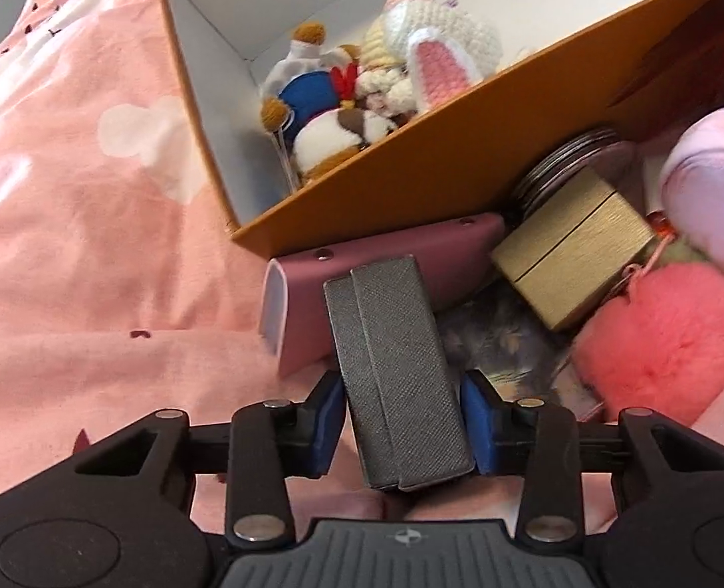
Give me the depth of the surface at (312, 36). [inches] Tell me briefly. The z-distance from the camera to the surface at (312, 36) is 9.4 inches.
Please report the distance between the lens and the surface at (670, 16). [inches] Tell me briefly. The surface at (670, 16) is at a depth of 5.4 inches.
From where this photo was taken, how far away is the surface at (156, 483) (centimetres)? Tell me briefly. The surface at (156, 483) lies at roughly 7.1 centimetres from the camera.
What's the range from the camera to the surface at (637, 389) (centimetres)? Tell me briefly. The camera is separated from the surface at (637, 389) by 16.0 centimetres.
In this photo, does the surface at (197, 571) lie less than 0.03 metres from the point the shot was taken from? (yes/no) no
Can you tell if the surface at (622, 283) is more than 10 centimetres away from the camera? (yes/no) yes
